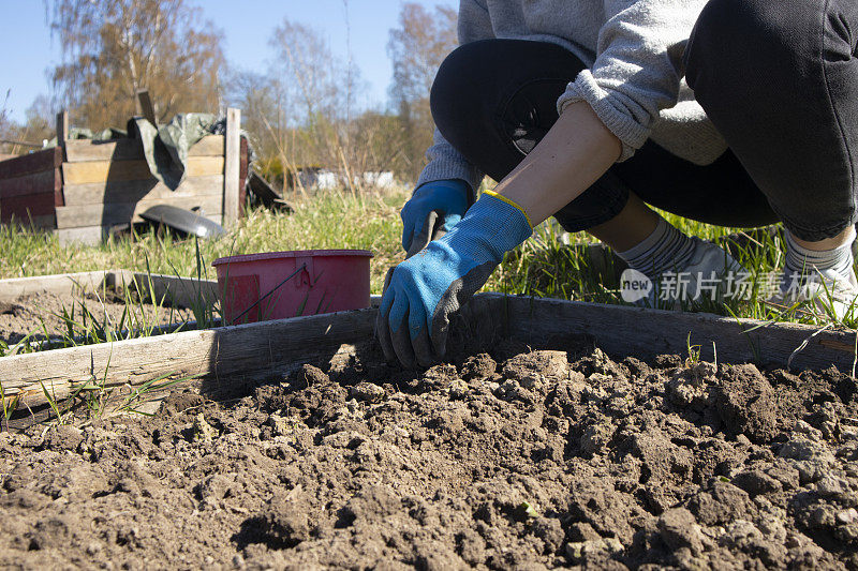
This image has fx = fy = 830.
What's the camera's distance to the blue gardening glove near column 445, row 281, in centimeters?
Maybe 100.8 cm.

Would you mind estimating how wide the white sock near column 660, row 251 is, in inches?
Around 3.9 in across.

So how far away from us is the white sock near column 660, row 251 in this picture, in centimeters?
Roughly 121.5 cm from the viewpoint.

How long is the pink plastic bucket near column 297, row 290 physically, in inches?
Maybe 8.6 in.

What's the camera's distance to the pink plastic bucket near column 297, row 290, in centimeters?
The pink plastic bucket near column 297, row 290 sits about 123.1 cm away.

